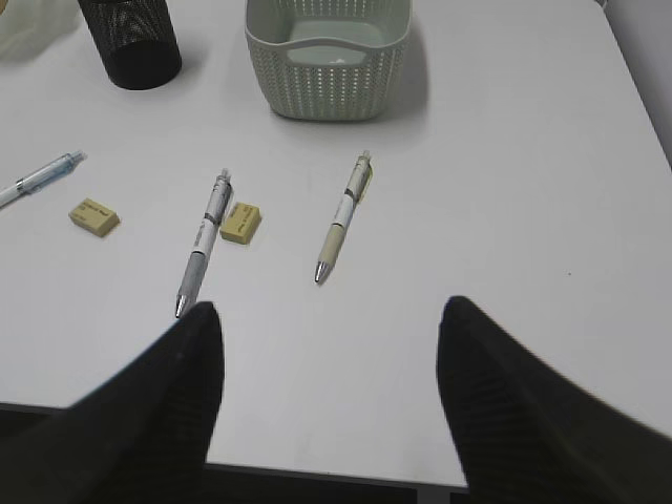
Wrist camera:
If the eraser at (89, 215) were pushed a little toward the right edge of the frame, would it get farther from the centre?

no

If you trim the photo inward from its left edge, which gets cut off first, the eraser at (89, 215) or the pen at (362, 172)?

the eraser

